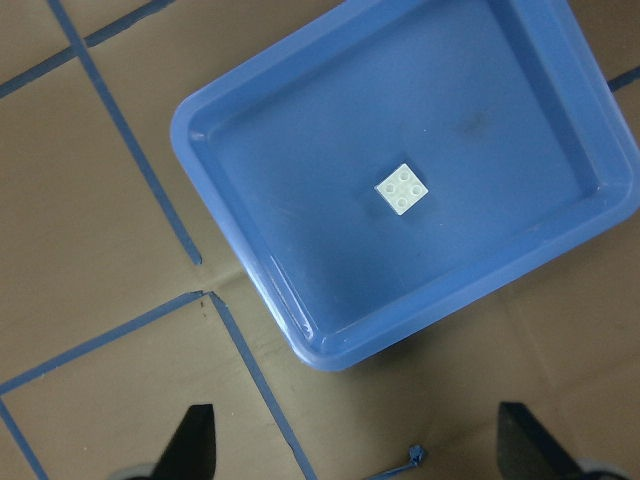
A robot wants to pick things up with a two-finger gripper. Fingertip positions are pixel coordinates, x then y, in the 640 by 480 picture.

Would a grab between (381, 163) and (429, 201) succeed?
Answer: Yes

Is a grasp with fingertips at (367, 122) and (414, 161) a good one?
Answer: No

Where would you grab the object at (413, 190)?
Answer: [[376, 209], [423, 169]]

